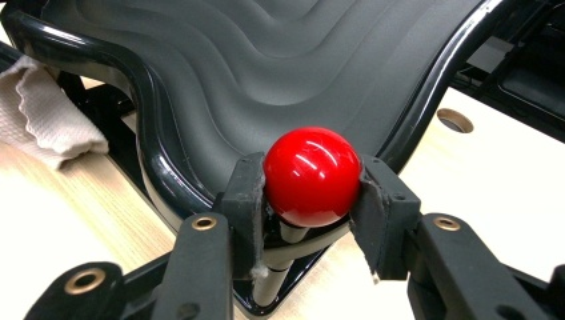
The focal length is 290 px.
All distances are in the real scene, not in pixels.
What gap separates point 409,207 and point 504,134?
16.43 inches

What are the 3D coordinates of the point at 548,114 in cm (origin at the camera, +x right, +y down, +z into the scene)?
(86.4, -14.8, 93.3)

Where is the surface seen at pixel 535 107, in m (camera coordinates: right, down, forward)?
(0.831, -0.172, 0.944)

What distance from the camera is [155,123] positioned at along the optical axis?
0.458 ft

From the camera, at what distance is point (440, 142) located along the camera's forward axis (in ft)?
1.151

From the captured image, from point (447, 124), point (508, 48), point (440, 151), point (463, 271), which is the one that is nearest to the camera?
point (463, 271)

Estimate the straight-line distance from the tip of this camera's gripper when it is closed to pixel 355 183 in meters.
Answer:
0.028

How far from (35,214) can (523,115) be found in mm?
1290

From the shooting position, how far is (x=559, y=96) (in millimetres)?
949

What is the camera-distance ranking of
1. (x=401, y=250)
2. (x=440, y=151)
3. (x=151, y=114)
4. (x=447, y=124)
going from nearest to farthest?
(x=401, y=250)
(x=151, y=114)
(x=440, y=151)
(x=447, y=124)

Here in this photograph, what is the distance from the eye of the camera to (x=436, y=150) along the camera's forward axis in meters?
0.339

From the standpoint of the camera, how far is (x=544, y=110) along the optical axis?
0.936 meters

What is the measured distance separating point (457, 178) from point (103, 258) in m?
0.337

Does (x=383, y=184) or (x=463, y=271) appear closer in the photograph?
(x=463, y=271)

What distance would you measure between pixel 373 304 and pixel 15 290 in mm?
231

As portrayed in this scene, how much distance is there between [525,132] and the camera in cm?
39.8

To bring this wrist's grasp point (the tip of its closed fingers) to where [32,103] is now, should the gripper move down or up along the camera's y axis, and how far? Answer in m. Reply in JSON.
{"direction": "up", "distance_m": 0.050}

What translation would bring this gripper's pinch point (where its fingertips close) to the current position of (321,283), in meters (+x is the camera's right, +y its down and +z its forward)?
(0.020, 0.084, 0.099)

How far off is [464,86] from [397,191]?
6.758 feet

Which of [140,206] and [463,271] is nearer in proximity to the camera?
[463,271]

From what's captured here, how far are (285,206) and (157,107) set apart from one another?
0.312 feet

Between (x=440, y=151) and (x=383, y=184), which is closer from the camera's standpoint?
(x=383, y=184)

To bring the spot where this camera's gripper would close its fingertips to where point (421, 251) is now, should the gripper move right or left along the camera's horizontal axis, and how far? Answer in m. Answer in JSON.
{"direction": "right", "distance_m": 0.023}

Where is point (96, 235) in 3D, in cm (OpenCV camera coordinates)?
(-13.2, 5.4, 20.4)

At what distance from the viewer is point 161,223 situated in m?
0.219

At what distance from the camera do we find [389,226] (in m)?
0.072

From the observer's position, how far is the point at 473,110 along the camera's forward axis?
0.416 metres
